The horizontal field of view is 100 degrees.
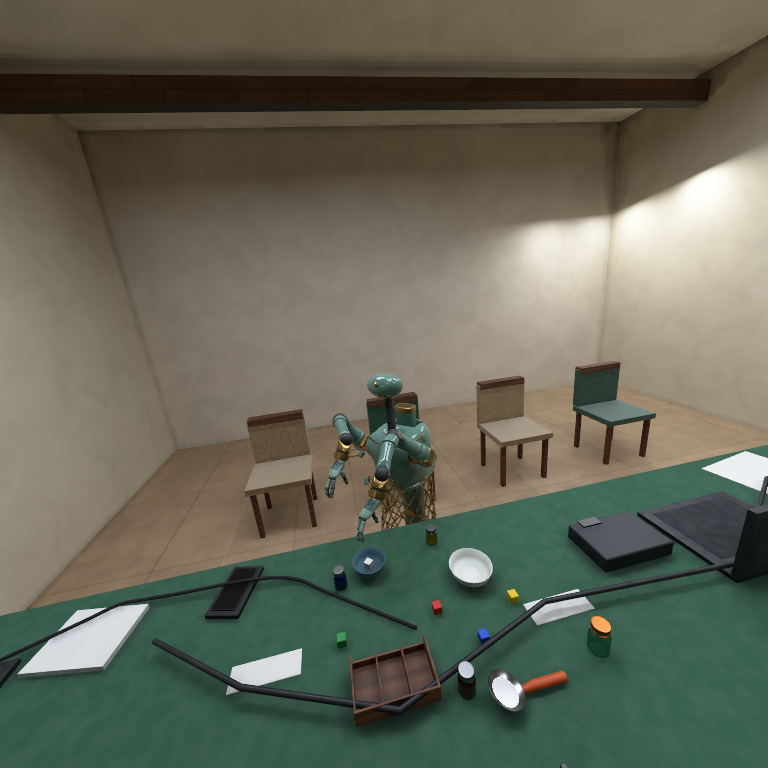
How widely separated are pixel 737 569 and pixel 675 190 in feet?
14.916

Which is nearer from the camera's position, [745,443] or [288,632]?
[288,632]

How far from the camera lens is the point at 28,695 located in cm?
91.1

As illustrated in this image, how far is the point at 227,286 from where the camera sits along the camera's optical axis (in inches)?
150.97

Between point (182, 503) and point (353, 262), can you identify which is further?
point (353, 262)

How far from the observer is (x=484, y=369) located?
4781mm

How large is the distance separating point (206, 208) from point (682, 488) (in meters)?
4.696

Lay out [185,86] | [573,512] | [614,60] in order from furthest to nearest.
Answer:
[614,60]
[185,86]
[573,512]

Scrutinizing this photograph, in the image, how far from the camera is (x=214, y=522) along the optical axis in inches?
107.00

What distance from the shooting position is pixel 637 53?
114.42 inches

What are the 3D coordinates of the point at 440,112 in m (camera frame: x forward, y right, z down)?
(3.562, 0.633, -3.041)

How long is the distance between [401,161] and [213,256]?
251.6 centimetres

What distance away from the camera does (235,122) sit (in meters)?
3.353

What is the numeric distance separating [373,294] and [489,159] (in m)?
2.233

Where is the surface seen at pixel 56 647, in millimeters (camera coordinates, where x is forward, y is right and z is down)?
(1020, -1050, 845)

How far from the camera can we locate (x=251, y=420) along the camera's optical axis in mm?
2592

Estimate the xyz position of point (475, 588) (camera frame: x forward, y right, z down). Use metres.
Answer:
(1.095, 0.315, 0.704)

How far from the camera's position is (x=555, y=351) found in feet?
16.193

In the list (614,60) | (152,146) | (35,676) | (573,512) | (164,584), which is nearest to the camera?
(35,676)

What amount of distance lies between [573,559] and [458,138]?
4.572m

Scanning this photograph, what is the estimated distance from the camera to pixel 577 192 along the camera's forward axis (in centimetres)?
435.9

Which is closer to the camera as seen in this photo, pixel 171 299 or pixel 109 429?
pixel 109 429

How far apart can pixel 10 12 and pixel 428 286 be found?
12.616 ft
